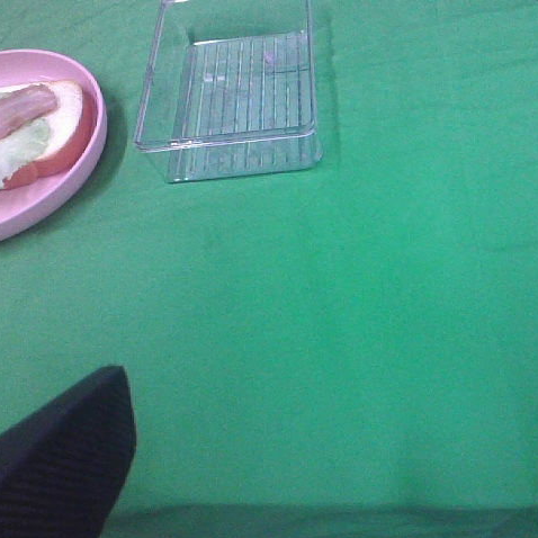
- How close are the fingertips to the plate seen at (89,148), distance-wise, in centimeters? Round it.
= 38
